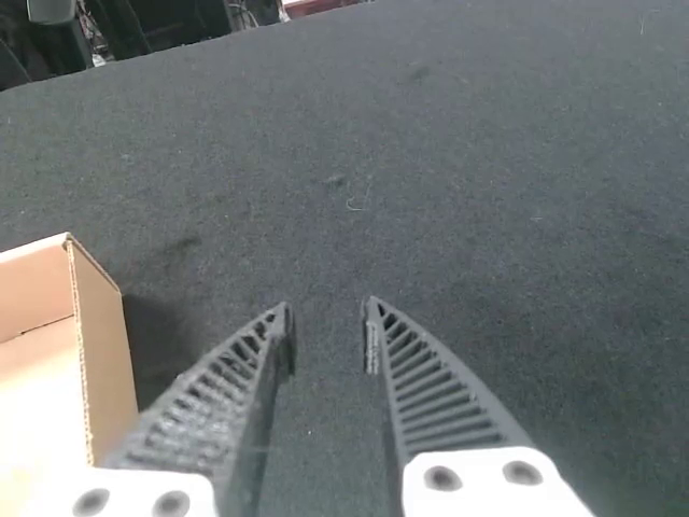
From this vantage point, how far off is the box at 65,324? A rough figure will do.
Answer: 24 centimetres
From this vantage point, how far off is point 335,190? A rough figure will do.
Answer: 27 centimetres
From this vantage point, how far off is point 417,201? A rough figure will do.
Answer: 26 centimetres
